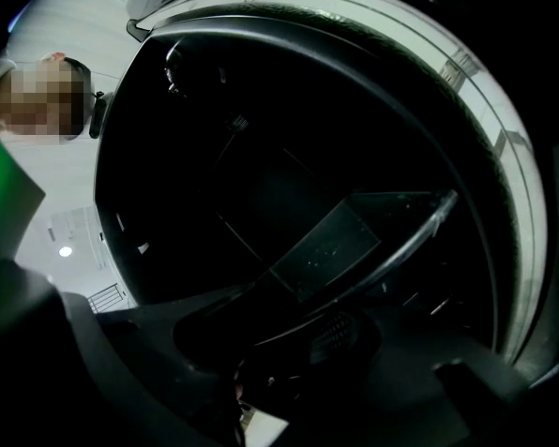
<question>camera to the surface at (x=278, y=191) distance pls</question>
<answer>About 0.342 metres from the camera.</answer>
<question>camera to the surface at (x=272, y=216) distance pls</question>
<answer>About 0.360 metres from the camera.</answer>
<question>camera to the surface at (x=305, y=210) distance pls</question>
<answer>About 0.331 metres from the camera.</answer>
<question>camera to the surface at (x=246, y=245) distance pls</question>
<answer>About 0.399 metres from the camera.</answer>
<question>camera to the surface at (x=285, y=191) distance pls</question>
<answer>About 0.337 metres from the camera.</answer>
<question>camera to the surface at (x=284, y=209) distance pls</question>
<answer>About 0.346 metres from the camera.</answer>
